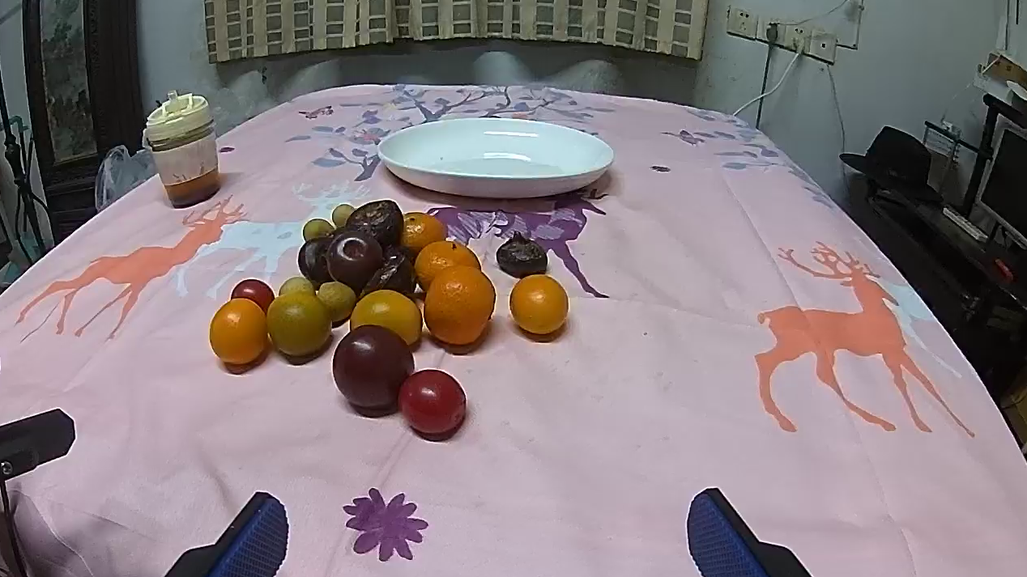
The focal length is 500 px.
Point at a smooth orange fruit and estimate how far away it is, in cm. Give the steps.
Position in the image: (457, 303)
Edges: (455, 344), (464, 266)
Size in the image = sqrt((464 - 455)^2 + (344 - 266)^2) = 79 px
Physical size: about 4.4 cm
Distance = focal length * physical size / size in the image = 500 * 4.4 / 79 = 27.8 cm
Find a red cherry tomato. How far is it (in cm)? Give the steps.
Position in the image: (430, 401)
Edges: (398, 403), (466, 403)
Size in the image = 466 - 398 = 68 px
Physical size: about 3.2 cm
Distance = focal length * physical size / size in the image = 500 * 3.2 / 68 = 23.5 cm
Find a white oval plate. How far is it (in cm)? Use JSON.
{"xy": [457, 156], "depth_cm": 55.4}
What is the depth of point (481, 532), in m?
0.184
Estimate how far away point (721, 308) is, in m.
0.323
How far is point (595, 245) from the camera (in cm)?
39.1
